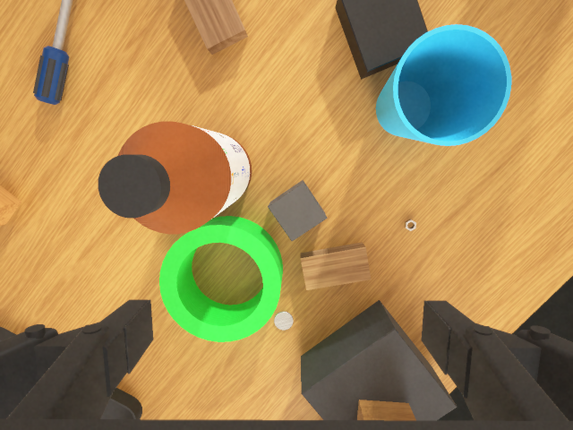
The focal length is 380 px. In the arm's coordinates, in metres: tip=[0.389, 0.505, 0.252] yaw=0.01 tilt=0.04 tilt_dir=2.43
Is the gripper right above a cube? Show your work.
Cube: at (297, 210)
Spot straight below the gripper: (294, 218)
Error right in the picture ≈ 0.003 m
Error up in the picture ≈ 0.007 m
Picture right, in the arm's axes = (cos(yaw), sin(yaw)) = (cos(0.01), sin(0.01)) = (1.000, 0.010)
Picture up, in the arm's axes = (-sin(yaw), cos(yaw)) = (-0.010, 1.000)
Move = error right × picture right + error up × picture up = 0.003 × (1.000, 0.010) + 0.007 × (-0.010, 1.000) = (0.003, 0.007) m
Target = tip + move = (0.389, 0.505) + (0.003, 0.007) = (0.392, 0.512) m
Length of the move = √(0.003² + 0.007²) = 0.008 m
Lined up (within 0.02 m)? 0.008 < 0.02, so yes
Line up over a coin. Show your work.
Coin: at (283, 321)
Spot straight below the gripper: (294, 218)
Error right in the picture ≈ -0.011 m
Error up in the picture ≈ -0.111 m
Picture right, in the arm's axes = (cos(yaw), sin(yaw)) = (cos(0.01), sin(0.01)) = (1.000, 0.010)
Picture up, in the arm's axes = (-sin(yaw), cos(yaw)) = (-0.010, 1.000)
Move = error right × picture right + error up × picture up = -0.011 × (1.000, 0.010) + (-0.111) × (-0.010, 1.000) = (-0.010, -0.111) m
Target = tip + move = (0.389, 0.505) + (-0.010, -0.111) = (0.379, 0.394) m
Length of the move = √((-0.010)² + (-0.111)²) = 0.111 m
Lined up before moving (within 0.02 m)? 0.111 ≥ 0.02, so no
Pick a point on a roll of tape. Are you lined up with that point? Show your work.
Roll of tape: at (207, 310)
Spot straight below the gripper: (294, 218)
Error right in the picture ≈ -0.083 m
Error up in the picture ≈ -0.090 m
Picture right, in the arm's axes = (cos(yaw), sin(yaw)) = (cos(0.01), sin(0.01)) = (1.000, 0.010)
Picture up, in the arm's axes = (-sin(yaw), cos(yaw)) = (-0.010, 1.000)
Move = error right × picture right + error up × picture up = -0.083 × (1.000, 0.010) + (-0.090) × (-0.010, 1.000) = (-0.082, -0.091) m
Target = tip + move = (0.389, 0.505) + (-0.082, -0.091) = (0.307, 0.414) m
Length of the move = √((-0.082)² + (-0.091)²) = 0.122 m
Lined up (within 0.02 m)? 0.122 ≥ 0.02, so no
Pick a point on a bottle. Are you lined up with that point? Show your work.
Bottle: at (184, 176)
Spot straight below the gripper: (294, 218)
Error right in the picture ≈ -0.059 m
Error up in the picture ≈ 0.044 m
Picture right, in the arm's axes = (cos(yaw), sin(yaw)) = (cos(0.01), sin(0.01)) = (1.000, 0.010)
Picture up, in the arm's axes = (-sin(yaw), cos(yaw)) = (-0.010, 1.000)
Move = error right × picture right + error up × picture up = -0.059 × (1.000, 0.010) + 0.044 × (-0.010, 1.000) = (-0.059, 0.043) m
Target = tip + move = (0.389, 0.505) + (-0.059, 0.043) = (0.330, 0.548) m
Length of the move = √((-0.059)² + 0.043²) = 0.073 m
Lined up (within 0.02 m)? 0.073 ≥ 0.02, so no
